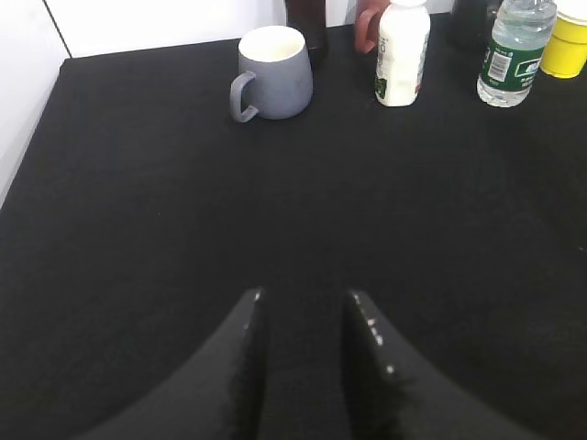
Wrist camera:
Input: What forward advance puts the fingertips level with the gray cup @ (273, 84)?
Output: 0.413 m.
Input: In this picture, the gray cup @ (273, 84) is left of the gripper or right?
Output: Left.
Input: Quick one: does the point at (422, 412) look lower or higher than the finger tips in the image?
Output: Lower.
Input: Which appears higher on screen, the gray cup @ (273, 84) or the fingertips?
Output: The gray cup @ (273, 84).
